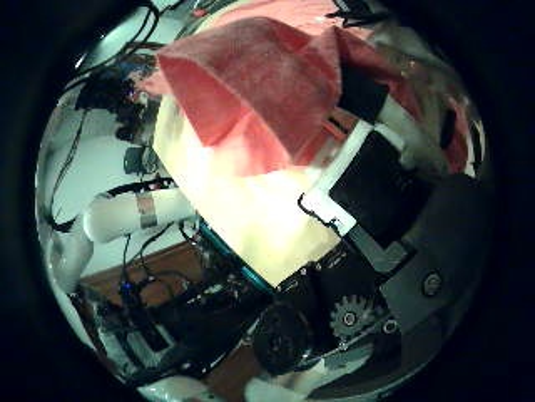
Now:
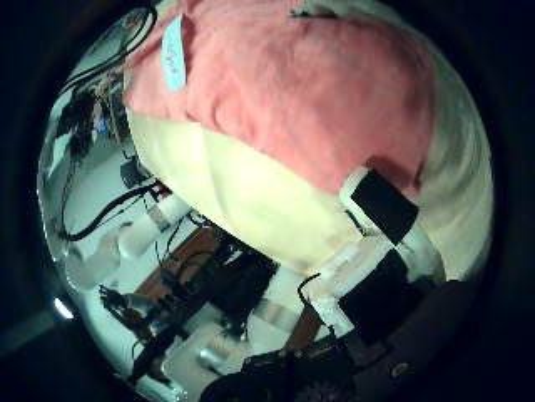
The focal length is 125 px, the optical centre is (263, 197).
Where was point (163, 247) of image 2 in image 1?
[136, 246]
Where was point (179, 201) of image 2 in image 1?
[180, 201]
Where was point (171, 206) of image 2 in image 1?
[167, 203]
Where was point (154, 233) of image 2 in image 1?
[133, 223]
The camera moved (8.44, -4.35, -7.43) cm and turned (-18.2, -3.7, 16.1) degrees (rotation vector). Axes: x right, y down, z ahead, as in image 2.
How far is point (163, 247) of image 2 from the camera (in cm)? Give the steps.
Same point in image 1: (136, 246)
Lens distortion: too large to triangulate
Depth ≈ 128.5 cm
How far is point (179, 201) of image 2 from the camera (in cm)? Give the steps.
Same point in image 1: (180, 201)
Lens distortion: too large to triangulate
Depth ≈ 39.1 cm
